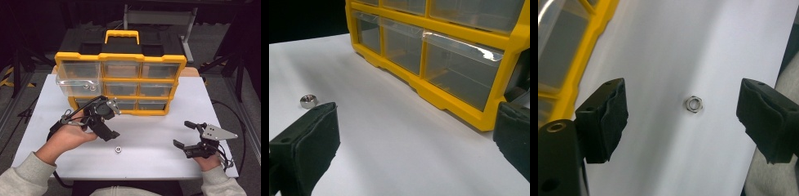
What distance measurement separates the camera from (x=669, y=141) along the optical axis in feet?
0.796

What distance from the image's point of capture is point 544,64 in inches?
7.51

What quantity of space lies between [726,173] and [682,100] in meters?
0.114

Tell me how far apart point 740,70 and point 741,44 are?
3.8 cm

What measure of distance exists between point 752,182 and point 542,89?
0.302 metres

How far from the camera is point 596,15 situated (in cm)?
23.8

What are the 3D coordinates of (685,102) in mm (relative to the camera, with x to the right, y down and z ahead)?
(24, 6, 248)

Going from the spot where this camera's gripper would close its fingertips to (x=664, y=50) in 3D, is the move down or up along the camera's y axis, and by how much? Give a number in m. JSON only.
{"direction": "up", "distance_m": 0.075}

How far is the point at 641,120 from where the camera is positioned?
0.247 m

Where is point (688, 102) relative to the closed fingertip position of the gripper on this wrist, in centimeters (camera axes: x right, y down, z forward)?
(1.5, 0.0, 12.4)

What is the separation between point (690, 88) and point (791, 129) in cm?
17.9

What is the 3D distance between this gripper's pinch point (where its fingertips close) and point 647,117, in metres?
0.143

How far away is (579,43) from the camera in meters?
0.233

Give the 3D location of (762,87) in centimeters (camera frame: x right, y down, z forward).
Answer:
(5.0, -0.5, 9.2)

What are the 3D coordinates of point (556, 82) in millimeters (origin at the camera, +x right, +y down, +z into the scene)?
(-137, -18, 216)

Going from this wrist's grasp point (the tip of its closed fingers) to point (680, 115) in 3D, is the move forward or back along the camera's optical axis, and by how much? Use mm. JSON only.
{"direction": "forward", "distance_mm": 134}

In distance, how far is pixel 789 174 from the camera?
24.7cm

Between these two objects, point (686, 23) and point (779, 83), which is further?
point (779, 83)

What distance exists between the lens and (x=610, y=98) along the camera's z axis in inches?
3.47

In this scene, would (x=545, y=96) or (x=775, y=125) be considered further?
(x=545, y=96)

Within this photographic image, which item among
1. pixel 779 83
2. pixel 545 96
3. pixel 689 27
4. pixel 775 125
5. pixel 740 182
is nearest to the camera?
pixel 775 125

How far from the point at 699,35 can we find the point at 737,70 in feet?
0.241

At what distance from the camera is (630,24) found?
0.861 feet

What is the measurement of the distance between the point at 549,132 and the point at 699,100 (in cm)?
18.9

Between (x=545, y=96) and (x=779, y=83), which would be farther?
(x=779, y=83)

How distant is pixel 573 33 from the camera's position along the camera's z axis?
0.216 meters

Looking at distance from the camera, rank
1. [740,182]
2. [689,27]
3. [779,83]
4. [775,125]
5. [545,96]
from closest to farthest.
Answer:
1. [775,125]
2. [545,96]
3. [740,182]
4. [689,27]
5. [779,83]
